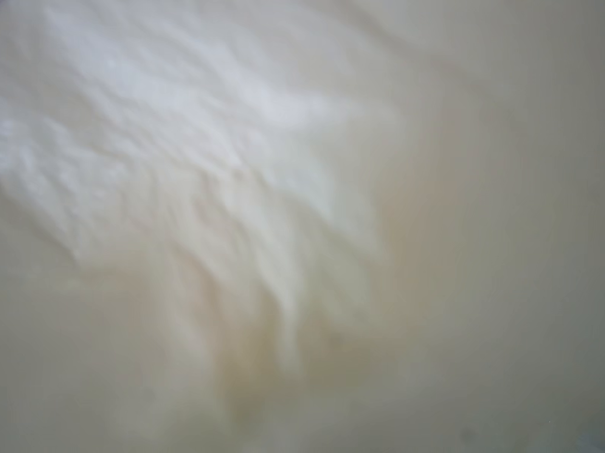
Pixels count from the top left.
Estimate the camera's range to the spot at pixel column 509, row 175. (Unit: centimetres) Estimated at 16.6 cm.
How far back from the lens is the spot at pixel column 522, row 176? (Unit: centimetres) The camera is 16.3 cm from the spot at pixel column 522, row 176.
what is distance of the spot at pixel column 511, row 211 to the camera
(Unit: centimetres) About 15.9 cm.
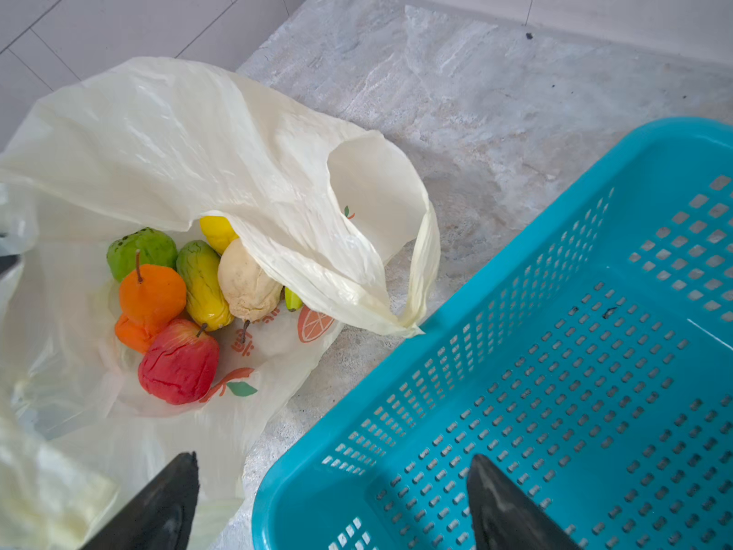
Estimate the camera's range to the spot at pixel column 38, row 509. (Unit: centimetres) Estimated at 8.0 cm.
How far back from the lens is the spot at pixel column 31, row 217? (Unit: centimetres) The camera is 13.9 cm from the spot at pixel column 31, row 217.
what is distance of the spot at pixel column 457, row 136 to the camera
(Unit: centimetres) About 38.2 cm.
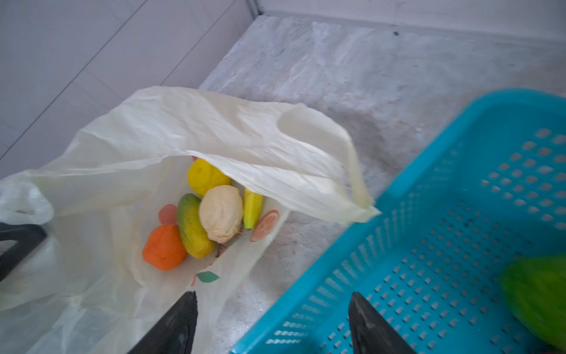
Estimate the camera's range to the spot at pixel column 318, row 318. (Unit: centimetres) Estimated at 22.4 cm.
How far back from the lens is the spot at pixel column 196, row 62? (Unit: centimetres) The camera is 57.7 cm from the spot at pixel column 196, row 62.
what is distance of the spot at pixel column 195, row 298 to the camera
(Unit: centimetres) About 8.9 cm.
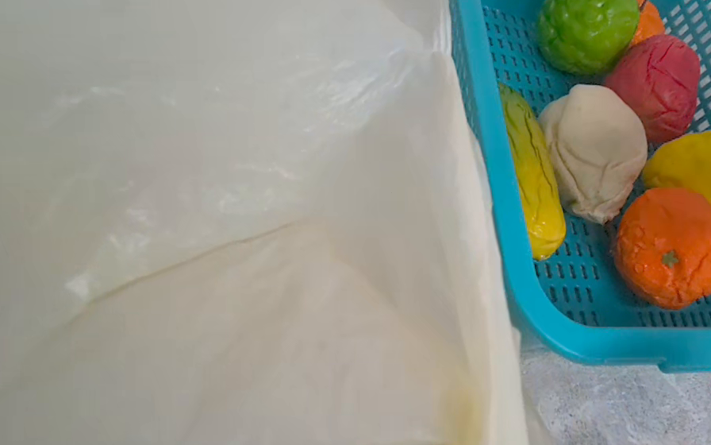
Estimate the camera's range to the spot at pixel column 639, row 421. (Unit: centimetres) Estimated at 30.4 cm.
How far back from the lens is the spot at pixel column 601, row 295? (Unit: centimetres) The camera is 34.1 cm from the spot at pixel column 601, row 295.
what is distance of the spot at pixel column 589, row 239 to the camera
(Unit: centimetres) About 35.9 cm.
